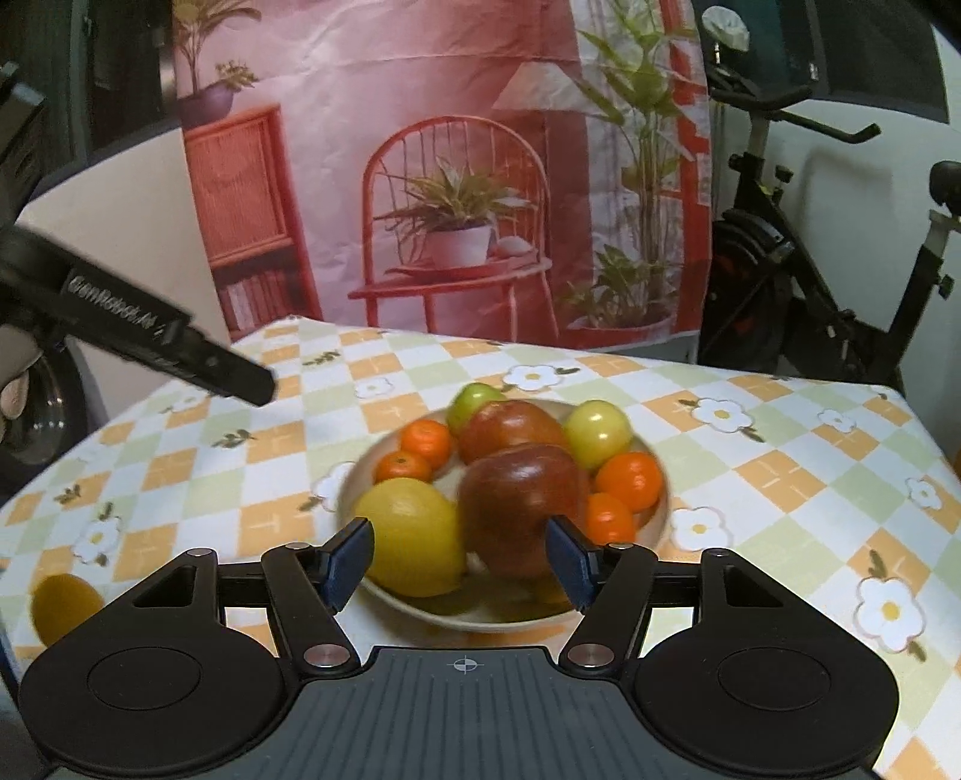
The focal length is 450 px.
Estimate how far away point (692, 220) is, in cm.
98.9
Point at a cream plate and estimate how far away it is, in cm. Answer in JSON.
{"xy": [488, 605], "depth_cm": 20.8}
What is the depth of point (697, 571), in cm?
8.4
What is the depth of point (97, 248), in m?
0.878
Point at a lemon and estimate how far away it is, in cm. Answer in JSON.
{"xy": [418, 543], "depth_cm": 19.4}
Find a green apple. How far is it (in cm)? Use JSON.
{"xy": [599, 431], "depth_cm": 26.0}
